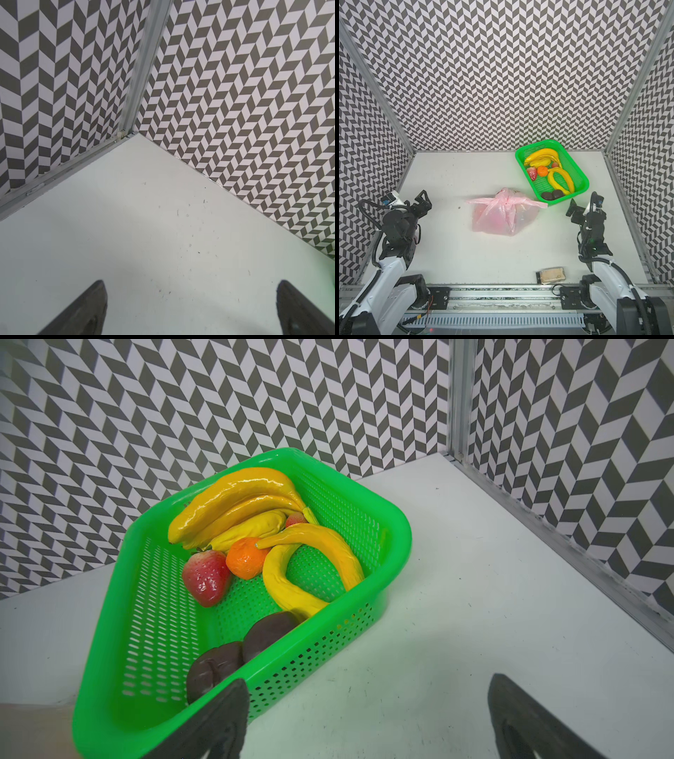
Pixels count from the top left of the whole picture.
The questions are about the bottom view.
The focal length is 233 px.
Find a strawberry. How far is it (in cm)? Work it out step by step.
Location: (206, 577)
Endpoints: (198, 553), (217, 603)
Size in pixels = sqrt((217 - 198)**2 + (603 - 553)**2) = 53 px
Physical size ~ 6.8 cm
Distance from the camera = focal length * physical size / size in pixels = 233 * 6.8 / 53 = 29.9 cm
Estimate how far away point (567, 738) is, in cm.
5.9
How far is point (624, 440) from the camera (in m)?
0.228
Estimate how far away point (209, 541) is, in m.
0.341
